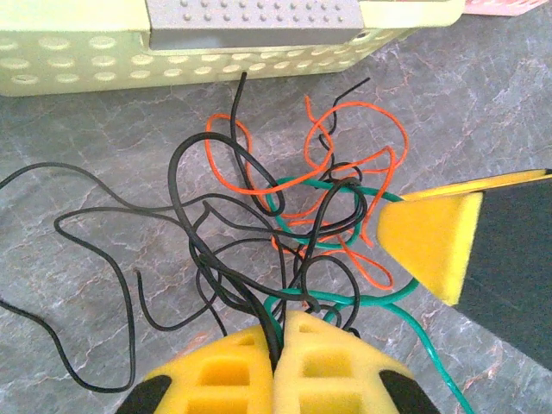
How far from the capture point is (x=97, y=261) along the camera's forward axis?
15.9 cm

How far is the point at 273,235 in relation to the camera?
0.638ft

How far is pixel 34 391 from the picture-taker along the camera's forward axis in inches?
5.71

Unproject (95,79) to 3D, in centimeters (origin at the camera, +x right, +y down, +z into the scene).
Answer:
(-7.8, -5.6, 14.8)

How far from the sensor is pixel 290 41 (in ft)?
0.41

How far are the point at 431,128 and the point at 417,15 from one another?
132 mm

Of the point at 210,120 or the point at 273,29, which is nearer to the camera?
the point at 273,29

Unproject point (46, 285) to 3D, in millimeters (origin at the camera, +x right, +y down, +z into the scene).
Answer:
(-101, 35, 150)

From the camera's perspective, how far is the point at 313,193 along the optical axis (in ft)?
0.69

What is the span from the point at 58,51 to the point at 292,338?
0.402 feet

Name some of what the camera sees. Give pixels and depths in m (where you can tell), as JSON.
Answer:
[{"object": "green basket", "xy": [78, 52], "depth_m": 0.121}, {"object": "cables", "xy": [301, 224]}, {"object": "table", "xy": [87, 129], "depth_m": 0.162}]

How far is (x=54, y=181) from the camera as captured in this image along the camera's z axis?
0.508ft

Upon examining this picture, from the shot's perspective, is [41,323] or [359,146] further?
[359,146]

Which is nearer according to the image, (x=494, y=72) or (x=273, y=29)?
(x=273, y=29)

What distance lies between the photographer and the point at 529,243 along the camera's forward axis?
3.42 inches

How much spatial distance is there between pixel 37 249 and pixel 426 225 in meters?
0.16

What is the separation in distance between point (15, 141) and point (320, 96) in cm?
16.6

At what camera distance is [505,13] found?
293mm
